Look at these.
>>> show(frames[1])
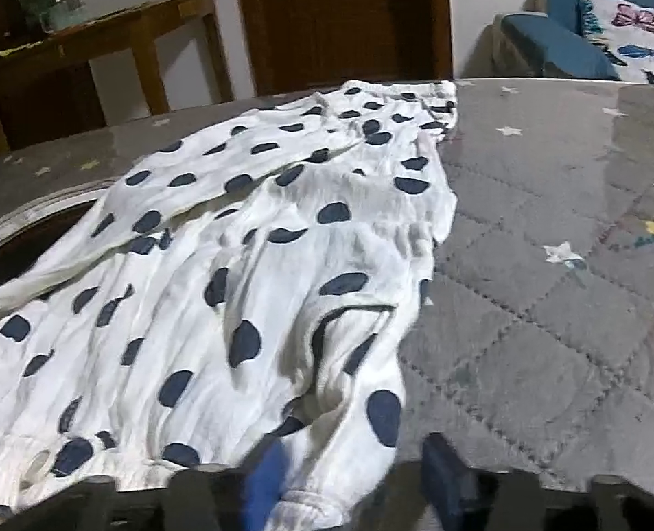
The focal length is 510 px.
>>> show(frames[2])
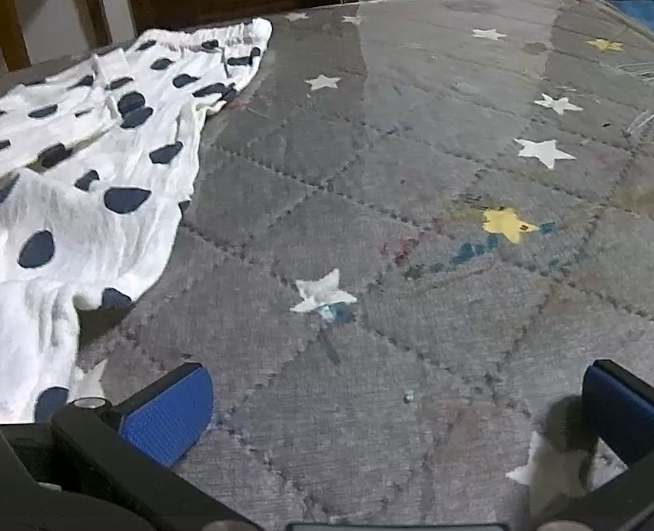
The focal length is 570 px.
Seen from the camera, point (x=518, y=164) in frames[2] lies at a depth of 236 mm.
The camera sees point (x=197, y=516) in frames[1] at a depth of 73 mm.
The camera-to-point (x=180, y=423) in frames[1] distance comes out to 169 mm.
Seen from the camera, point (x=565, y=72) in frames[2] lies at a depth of 308 mm.
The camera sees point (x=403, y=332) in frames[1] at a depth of 183 mm.
